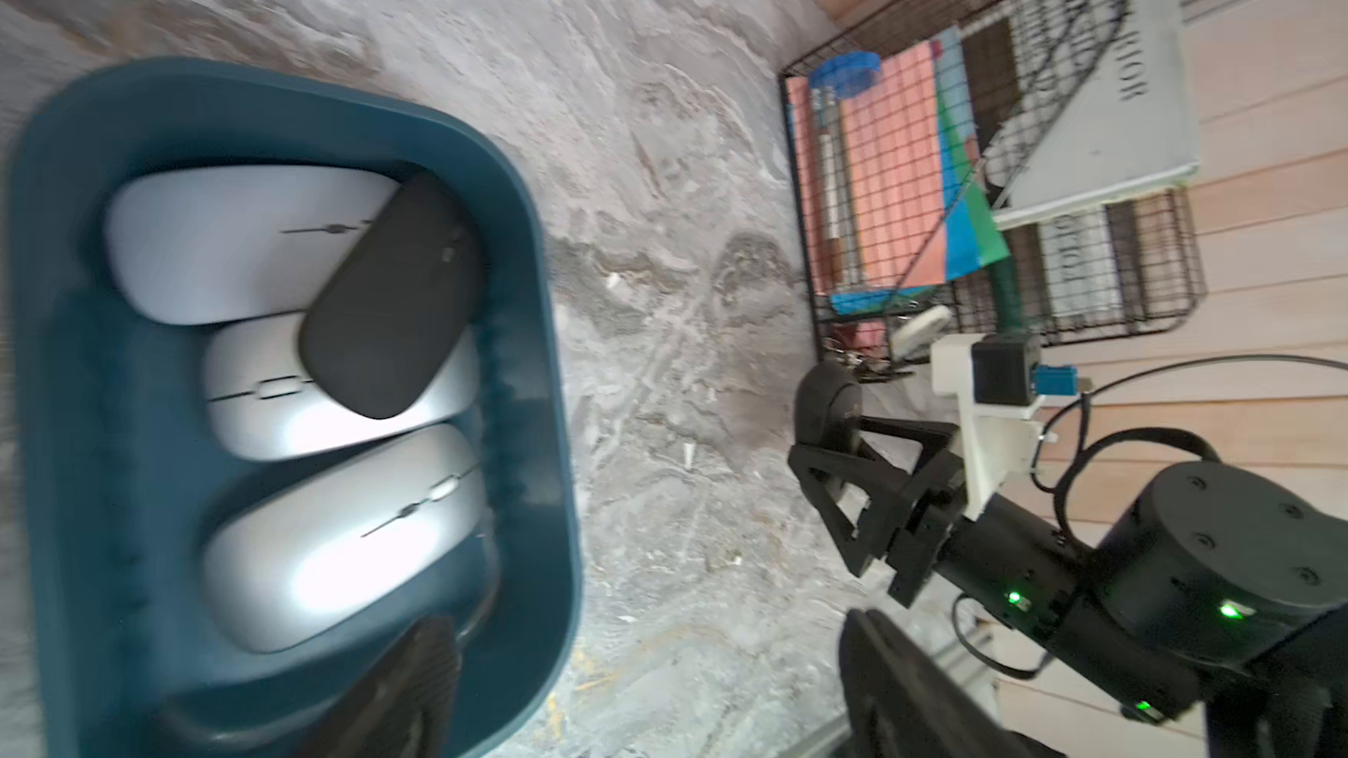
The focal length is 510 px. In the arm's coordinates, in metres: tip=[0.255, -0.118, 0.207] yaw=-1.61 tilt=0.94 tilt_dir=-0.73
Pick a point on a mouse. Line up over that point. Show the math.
Mouse: pixel (349, 533)
Where the gripper would land: (387, 529)
Offset right in the picture: about -0.015 m
Offset up in the picture: about -0.001 m
Picture right, in the arm's axes = (cos(yaw), sin(yaw)) = (cos(-1.61), sin(-1.61)) = (-0.039, -0.999)
Picture up, in the arm's axes = (-sin(yaw), cos(yaw)) = (0.999, -0.039)
Move = offset right * picture right + offset up * picture up = -0.015 * (-0.039, -0.999) + (-0.001) * (0.999, -0.039) = (0.000, 0.015) m
Target = tip + move = (0.255, -0.118) + (0.000, 0.015) = (0.255, -0.103) m
Distance to move = sqrt(0.000^2 + 0.015^2) = 0.015 m
Lined up already (within 0.02 m)? 0.015 < 0.02, so yes
